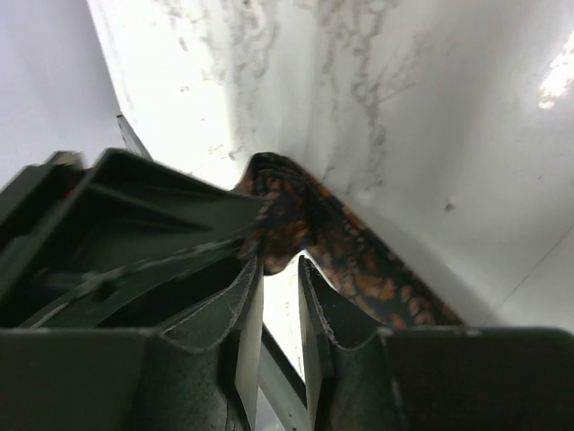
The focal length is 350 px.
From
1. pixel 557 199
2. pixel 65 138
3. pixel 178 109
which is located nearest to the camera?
pixel 557 199

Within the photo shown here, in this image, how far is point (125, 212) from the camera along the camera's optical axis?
13.9 centimetres

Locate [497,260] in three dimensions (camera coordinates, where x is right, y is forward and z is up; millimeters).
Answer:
(60, 98, -13)

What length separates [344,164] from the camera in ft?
0.459

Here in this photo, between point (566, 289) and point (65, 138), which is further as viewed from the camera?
point (65, 138)

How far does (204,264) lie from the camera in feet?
0.449

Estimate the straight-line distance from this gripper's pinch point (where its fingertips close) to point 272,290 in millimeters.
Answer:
131

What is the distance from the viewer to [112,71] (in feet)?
1.662

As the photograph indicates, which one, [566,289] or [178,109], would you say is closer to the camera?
[566,289]

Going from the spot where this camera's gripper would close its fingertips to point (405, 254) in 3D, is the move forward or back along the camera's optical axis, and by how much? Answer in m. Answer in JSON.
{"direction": "back", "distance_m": 0.020}

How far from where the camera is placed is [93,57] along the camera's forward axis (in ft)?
1.834

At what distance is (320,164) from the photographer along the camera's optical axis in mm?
154

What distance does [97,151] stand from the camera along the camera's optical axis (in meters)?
0.663

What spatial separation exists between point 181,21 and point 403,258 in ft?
0.663

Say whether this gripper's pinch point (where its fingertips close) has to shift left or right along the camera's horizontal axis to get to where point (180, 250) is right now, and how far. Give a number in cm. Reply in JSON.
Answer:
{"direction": "left", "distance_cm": 3.7}

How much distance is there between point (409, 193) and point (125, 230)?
10.7cm

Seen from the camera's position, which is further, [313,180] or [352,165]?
[313,180]

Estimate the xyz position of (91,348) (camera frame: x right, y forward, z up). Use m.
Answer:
(-0.018, 0.033, -0.012)

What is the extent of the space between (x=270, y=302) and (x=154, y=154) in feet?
0.936

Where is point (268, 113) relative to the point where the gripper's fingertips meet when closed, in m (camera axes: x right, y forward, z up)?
(-0.006, 0.027, 0.072)

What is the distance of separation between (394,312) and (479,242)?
0.044 meters

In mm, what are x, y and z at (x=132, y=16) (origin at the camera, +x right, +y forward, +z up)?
(-139, 316, 182)

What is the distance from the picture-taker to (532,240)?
8.8 centimetres

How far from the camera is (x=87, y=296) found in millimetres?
106

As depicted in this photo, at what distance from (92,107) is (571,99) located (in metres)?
0.687

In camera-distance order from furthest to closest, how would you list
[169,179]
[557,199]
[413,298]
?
[169,179]
[413,298]
[557,199]

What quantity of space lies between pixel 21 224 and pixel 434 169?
13.9 centimetres
